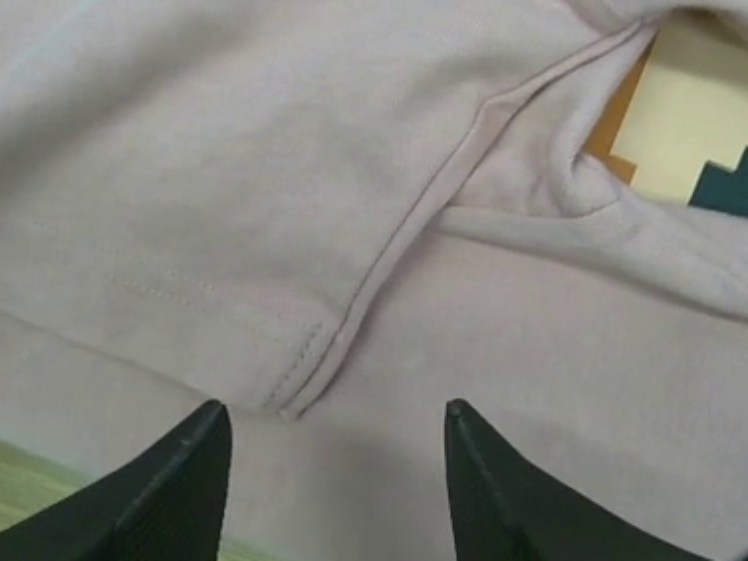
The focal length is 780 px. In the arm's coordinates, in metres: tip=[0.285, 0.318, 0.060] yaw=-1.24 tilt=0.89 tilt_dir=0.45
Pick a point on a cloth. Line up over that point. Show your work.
Cloth: pixel (106, 125)
Going straight down, the gripper lands at: (365, 399)
Offset right in the image ≈ -0.066 m
Offset up in the image ≈ 0.070 m
Image right, in the arm's axes = (cos(yaw), sin(yaw)) = (cos(-1.24), sin(-1.24)) = (0.325, -0.946)
Image up, in the arm's axes = (-sin(yaw), cos(yaw)) = (0.946, 0.325)
Move = offset right · image right + offset up · image up = -0.066 · (0.325, -0.946) + 0.070 · (0.946, 0.325) = (0.045, 0.085) m
Target = tip + move = (0.285, 0.318) + (0.045, 0.085) = (0.330, 0.403) m
Distance to move = √(0.045² + 0.085²) = 0.096 m
Already lined up (within 0.02 m)? 0.096 ≥ 0.02, so no
